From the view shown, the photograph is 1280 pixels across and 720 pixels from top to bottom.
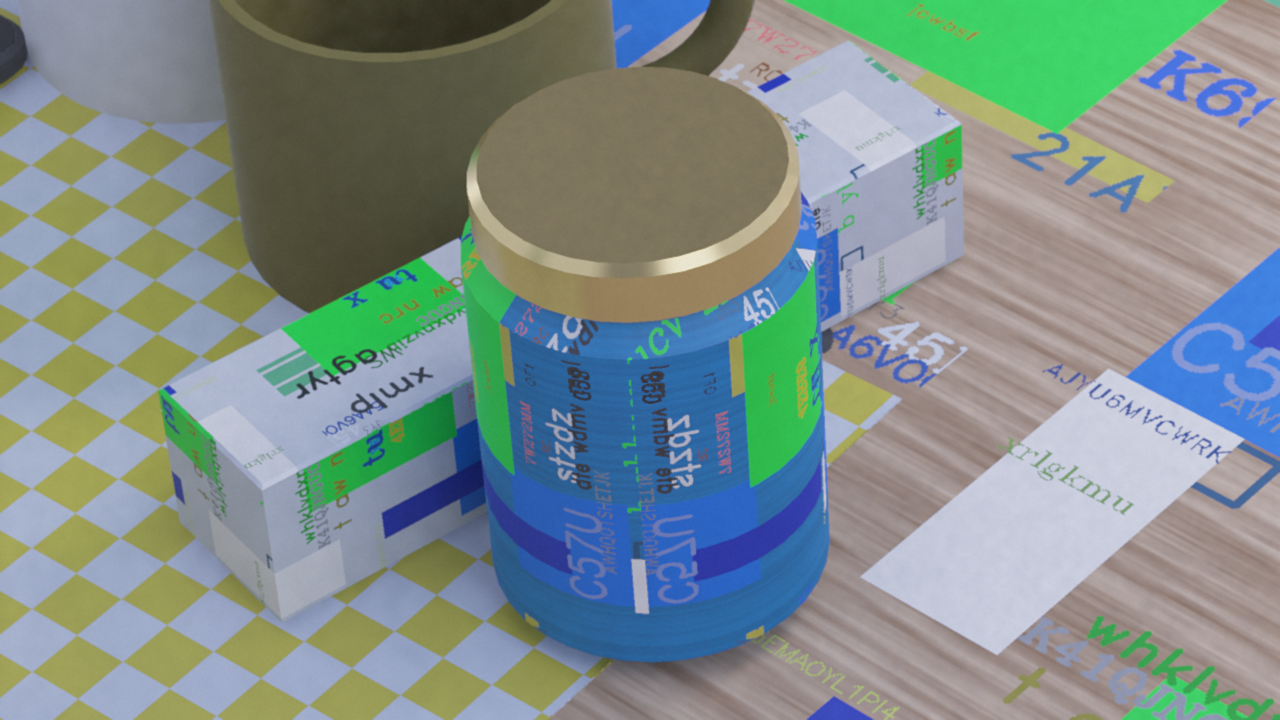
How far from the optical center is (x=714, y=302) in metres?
0.884

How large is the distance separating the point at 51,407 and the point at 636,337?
185 mm

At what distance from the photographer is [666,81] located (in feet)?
3.007

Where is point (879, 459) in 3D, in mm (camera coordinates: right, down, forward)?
(51, 21, 990)

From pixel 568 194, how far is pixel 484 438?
64 millimetres

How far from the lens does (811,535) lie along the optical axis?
0.942m

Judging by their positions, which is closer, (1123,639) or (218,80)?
(1123,639)

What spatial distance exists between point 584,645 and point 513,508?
0.033 m

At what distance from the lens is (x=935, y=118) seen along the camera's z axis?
1013 mm

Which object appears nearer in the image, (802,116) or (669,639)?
(669,639)

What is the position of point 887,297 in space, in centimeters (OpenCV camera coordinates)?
(5.5, -1.4, 102.9)

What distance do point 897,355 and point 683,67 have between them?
0.091 meters

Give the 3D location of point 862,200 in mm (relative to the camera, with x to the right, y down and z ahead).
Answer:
(48, -35, 1005)

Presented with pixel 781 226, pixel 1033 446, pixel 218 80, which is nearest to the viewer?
pixel 781 226

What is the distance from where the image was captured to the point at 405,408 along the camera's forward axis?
0.951m

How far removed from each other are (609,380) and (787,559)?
0.227ft

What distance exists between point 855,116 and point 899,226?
0.026 m

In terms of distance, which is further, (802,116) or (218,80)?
(218,80)

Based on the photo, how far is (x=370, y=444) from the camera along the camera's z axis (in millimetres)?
949

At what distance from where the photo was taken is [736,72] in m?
1.094

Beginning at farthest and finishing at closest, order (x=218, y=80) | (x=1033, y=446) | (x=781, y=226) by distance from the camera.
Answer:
(x=218, y=80)
(x=1033, y=446)
(x=781, y=226)

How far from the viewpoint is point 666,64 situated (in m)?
1.058

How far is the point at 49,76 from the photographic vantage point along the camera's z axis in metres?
1.103
